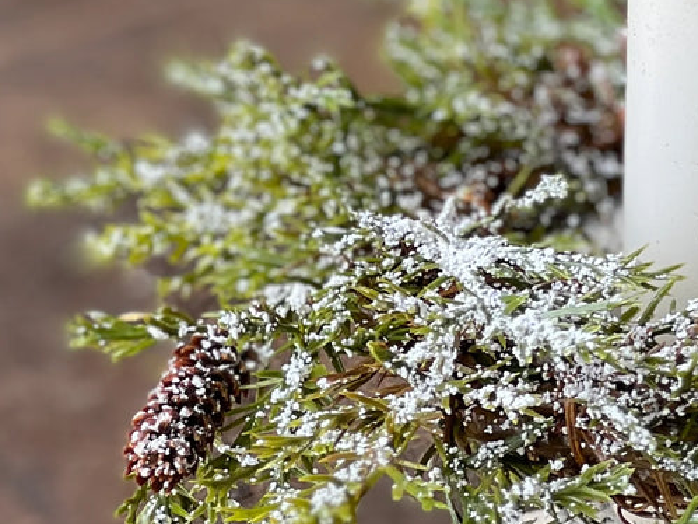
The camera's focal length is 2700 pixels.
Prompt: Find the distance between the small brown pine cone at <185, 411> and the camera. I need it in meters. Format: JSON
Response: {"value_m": 0.405}

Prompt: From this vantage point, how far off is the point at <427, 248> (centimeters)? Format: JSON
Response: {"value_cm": 41.3}

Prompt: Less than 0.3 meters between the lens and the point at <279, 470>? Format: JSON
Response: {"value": false}

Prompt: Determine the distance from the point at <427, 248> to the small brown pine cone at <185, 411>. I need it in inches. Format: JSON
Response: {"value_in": 1.7}

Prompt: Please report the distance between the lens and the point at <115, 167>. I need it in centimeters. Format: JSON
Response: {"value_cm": 49.4}

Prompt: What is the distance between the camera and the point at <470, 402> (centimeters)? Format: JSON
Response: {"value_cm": 40.5}

